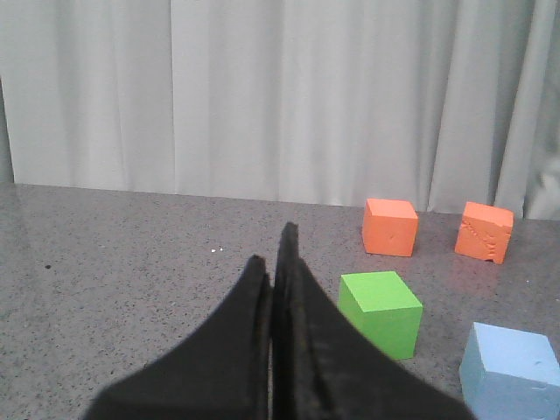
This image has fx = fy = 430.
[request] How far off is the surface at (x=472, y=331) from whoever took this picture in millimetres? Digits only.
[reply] 386
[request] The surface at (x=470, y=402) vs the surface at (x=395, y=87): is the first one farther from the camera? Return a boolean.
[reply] false
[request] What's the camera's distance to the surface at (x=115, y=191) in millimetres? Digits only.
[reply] 765
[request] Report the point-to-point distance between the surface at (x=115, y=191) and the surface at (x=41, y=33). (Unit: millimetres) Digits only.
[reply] 276
